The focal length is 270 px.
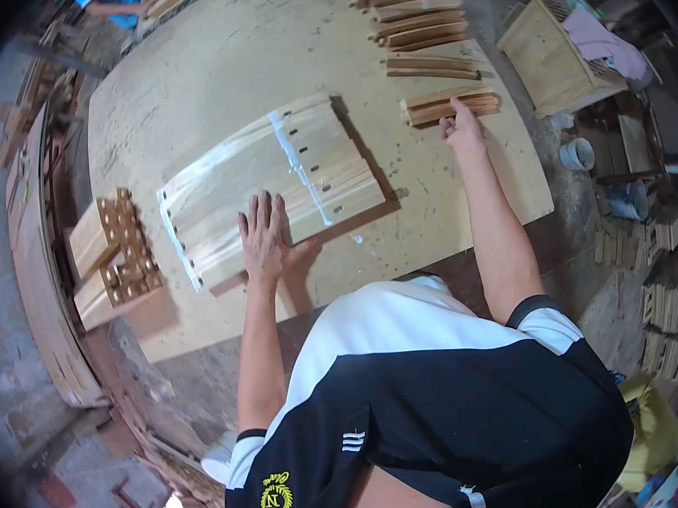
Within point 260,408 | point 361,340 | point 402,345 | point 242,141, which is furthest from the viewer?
point 242,141

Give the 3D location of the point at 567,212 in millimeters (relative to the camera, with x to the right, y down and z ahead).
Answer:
(1465, -292, 1227)

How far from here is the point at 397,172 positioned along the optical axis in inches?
20.35

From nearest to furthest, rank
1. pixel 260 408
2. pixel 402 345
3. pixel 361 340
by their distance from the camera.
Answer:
1. pixel 402 345
2. pixel 361 340
3. pixel 260 408

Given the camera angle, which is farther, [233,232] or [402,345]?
[233,232]

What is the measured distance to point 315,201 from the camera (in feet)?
1.611

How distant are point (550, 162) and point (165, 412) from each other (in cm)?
340.0

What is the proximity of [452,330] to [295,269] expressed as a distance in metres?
0.352

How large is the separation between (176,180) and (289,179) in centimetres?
28.3

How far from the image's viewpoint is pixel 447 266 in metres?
1.249

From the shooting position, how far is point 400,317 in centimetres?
30.0

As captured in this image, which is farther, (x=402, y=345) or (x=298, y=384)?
(x=298, y=384)

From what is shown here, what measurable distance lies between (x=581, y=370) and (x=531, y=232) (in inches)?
58.77

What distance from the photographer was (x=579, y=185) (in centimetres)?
117.2

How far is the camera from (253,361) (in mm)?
400

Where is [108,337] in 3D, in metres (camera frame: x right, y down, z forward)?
(-1.950, 0.669, 1.522)

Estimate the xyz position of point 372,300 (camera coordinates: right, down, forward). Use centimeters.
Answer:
(4.7, 6.5, 36.6)

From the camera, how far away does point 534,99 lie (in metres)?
1.051

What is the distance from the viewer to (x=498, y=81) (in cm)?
45.6

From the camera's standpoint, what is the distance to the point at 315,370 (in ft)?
0.989

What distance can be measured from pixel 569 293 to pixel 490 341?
5.731 feet

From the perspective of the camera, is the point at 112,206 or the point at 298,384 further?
the point at 112,206

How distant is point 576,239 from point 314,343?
72.04 inches
